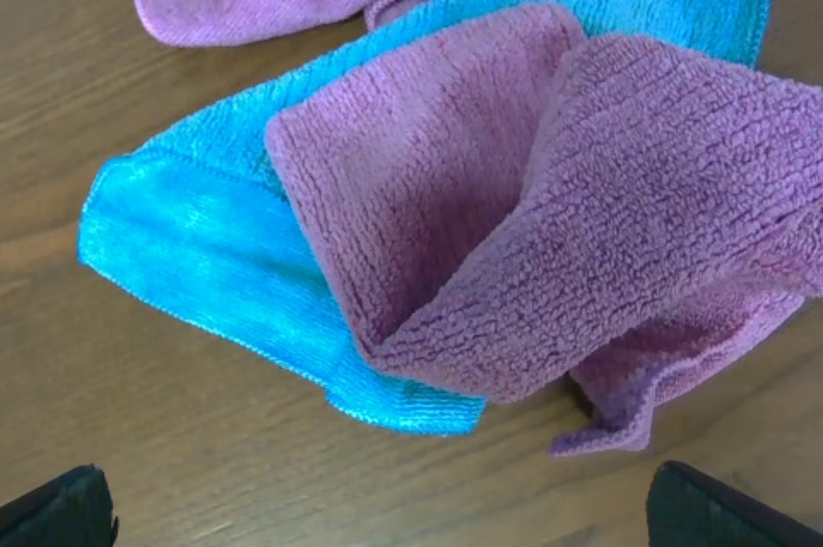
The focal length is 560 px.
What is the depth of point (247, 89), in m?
0.241
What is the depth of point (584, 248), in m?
0.142
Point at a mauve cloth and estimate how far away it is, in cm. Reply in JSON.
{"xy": [705, 197], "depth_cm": 13.6}
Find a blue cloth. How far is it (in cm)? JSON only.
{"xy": [192, 238], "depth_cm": 24.0}
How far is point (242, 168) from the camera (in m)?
0.229
